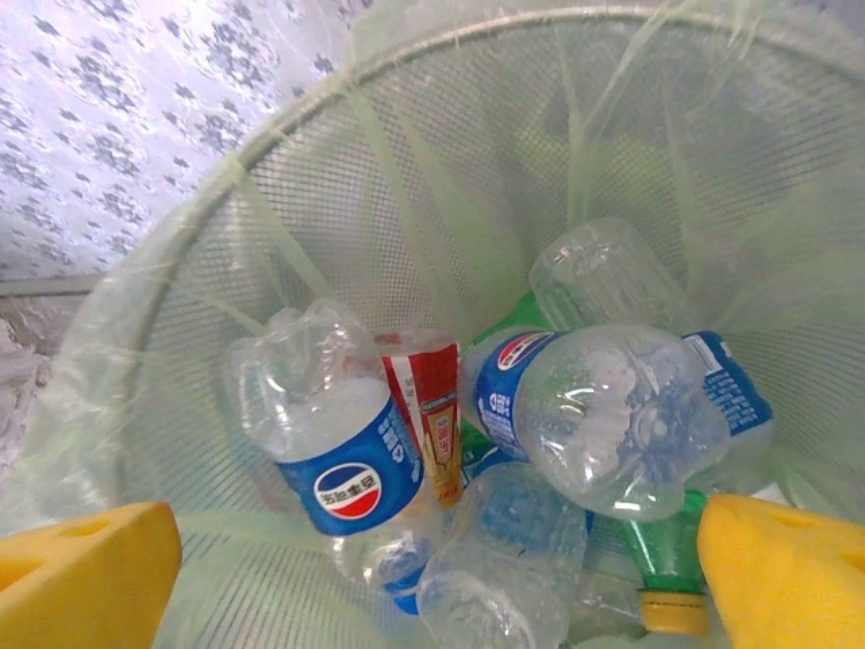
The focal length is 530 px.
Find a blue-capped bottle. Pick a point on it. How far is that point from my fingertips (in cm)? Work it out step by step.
Where the fingertips would meet: at (440, 525), depth ≈ 9.3 cm
Blue-capped bottle: at (307, 384), depth ≈ 21.2 cm
Forward = object depth - fingertip depth = 21.2 - 9.3 = 11.9 cm
Right of the fingertips ≈ -5.2 cm
Down from the fingertips ≈ -1.1 cm
Total distance = √(forward² + right² + down²) = √(11.9² + (-5.2)² + (-1.1)²) = 13.0 cm
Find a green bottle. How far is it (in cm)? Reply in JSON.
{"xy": [662, 546], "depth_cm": 25.5}
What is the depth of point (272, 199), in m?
0.217
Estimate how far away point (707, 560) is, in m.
0.092
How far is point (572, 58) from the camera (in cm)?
20.5
